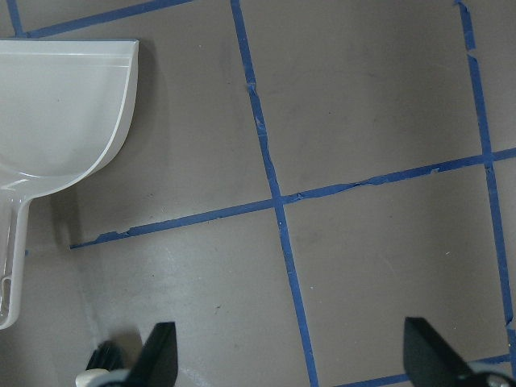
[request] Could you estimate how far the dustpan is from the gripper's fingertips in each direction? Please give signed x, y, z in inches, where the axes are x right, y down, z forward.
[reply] -8.9, -6.7, 10.2
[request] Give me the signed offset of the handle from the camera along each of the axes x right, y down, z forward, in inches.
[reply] -9.9, 0.6, 15.0
